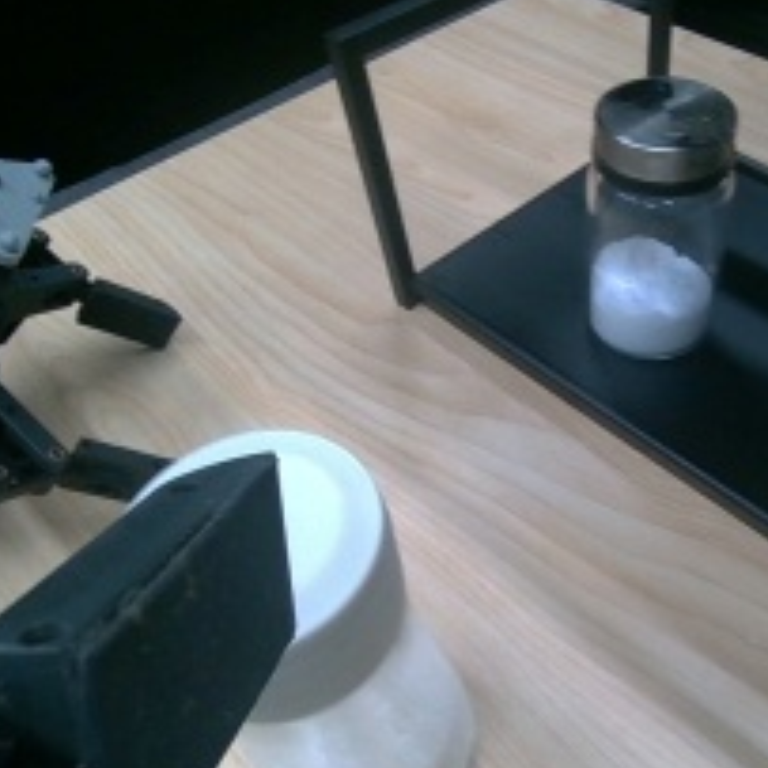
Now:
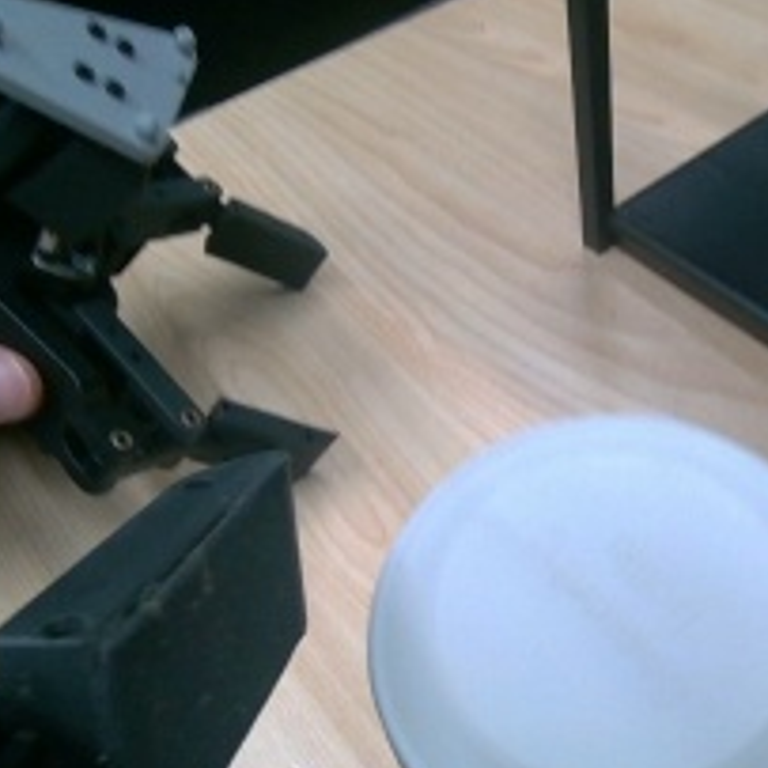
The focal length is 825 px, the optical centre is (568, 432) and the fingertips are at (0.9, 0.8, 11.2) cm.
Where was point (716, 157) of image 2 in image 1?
[504, 227]
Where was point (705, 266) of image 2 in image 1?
[482, 319]
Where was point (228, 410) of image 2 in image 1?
[89, 447]
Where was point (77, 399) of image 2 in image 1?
out of view
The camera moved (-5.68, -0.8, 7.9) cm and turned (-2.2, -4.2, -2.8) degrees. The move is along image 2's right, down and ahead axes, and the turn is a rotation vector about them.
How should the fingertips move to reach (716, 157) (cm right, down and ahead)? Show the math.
Same point in image 1: (504, 227)
Lens distortion: small
With the camera's turn undone = (504, 227) rotated by (2.2, 4.2, 2.8) degrees = (575, 192)
Parallax in x = 575 - 716 = -141 px
Pixels from centre = 575 - 568 = 7 px
Depth = (focal length * move right - pixels from centre * move ahead) / parallax = (825 * (-5.68) - 7 * 7.9) / (-141) = (-4686 - 55.3) / (-141) = -4741.3 / (-141) = 33.6 cm
Right of the camera = (x - centre x) * depth / focal length = (716 - 568) * 33.6 / 825 = 6.0 cm
Down from the camera = (y - centre y) * depth / focal length = (157 - 432) * 33.6 / 825 = -11.2 cm
Offset = (right, down, depth) - fingertips = (6.0, -11.2, 33.6) - (0.9, 0.8, 11.2) = (5.1, -12.0, 22.4) cm
Between the fingers? no
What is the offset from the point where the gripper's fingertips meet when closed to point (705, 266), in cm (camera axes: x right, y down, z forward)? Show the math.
Same point in image 1: (482, 319)
Lens distortion: small
With the camera's turn undone = (482, 319) rotated by (2.2, 4.2, 2.8) degrees = (549, 285)
Parallax in x = 549 - 705 = -156 px
Pixels from centre = 549 - 568 = -19 px
Depth = (focal length * move right - pixels from centre * move ahead) / parallax = (825 * (-5.68) - (-19) * 7.9) / (-156) = (-4686 - (-150.1)) / (-156) = -4535.9 / (-156) = 29.1 cm
Right of the camera = (x - centre x) * depth / focal length = (705 - 568) * 29.1 / 825 = 4.8 cm
Down from the camera = (y - centre y) * depth / focal length = (266 - 432) * 29.1 / 825 = -5.9 cm
Offset = (right, down, depth) - fingertips = (4.8, -5.9, 29.1) - (0.9, 0.8, 11.2) = (3.9, -6.7, 17.9) cm
Between the fingers? no
